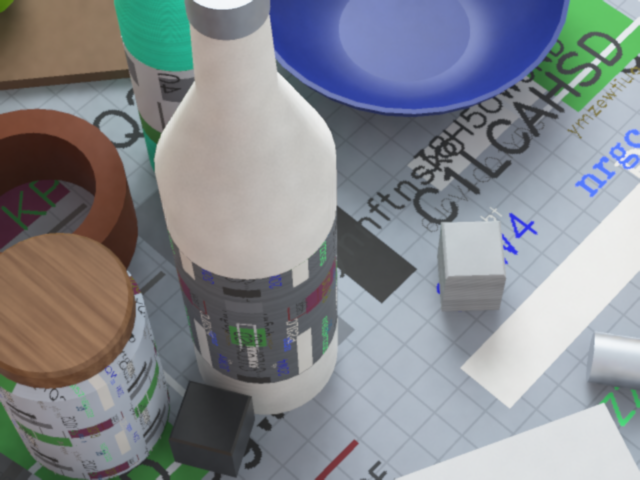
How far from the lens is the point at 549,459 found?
661 mm

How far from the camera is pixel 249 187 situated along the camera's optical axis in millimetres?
533

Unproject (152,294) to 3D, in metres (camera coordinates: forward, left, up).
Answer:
(0.745, 0.092, -0.030)

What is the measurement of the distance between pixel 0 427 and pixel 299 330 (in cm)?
18.2

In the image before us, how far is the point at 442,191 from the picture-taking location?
776mm

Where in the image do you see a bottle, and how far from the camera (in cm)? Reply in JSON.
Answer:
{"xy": [251, 214], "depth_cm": 54.1}

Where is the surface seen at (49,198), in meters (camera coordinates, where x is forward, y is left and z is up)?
(0.777, 0.155, 0.024)

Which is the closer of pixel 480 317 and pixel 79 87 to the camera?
pixel 480 317

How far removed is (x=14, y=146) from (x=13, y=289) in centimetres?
16.8

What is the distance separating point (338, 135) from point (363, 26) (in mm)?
79

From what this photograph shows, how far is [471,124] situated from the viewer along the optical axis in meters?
0.798

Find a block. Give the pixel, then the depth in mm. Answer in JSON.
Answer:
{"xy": [471, 266], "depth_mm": 706}

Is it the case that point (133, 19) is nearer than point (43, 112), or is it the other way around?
point (133, 19)

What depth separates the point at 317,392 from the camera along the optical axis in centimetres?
71.3

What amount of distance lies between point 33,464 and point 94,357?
13.8 centimetres

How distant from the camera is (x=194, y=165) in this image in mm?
534

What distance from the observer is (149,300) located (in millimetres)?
743

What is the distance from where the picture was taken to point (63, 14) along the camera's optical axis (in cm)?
83.3

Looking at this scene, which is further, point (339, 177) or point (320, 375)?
point (339, 177)
